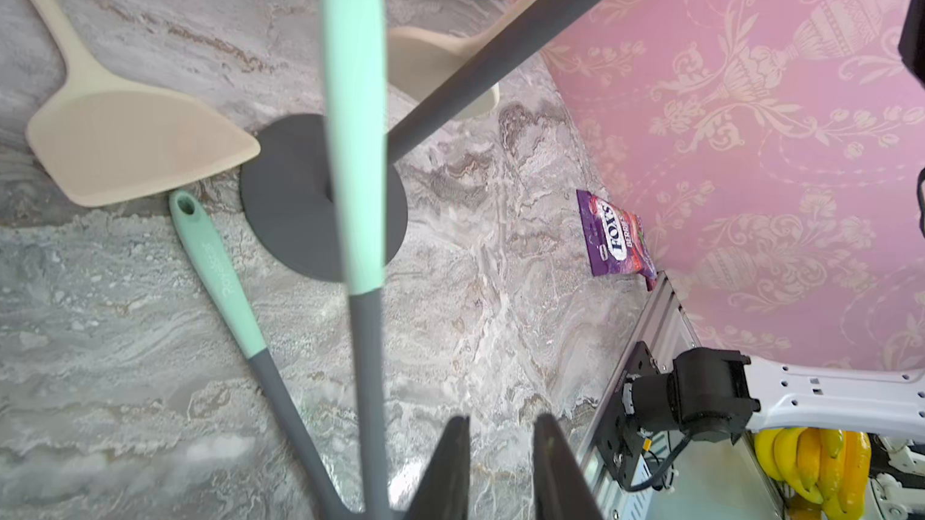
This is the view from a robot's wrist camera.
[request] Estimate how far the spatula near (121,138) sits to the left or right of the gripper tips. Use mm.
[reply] left by 222
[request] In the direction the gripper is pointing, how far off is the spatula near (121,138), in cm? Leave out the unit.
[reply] 16.5
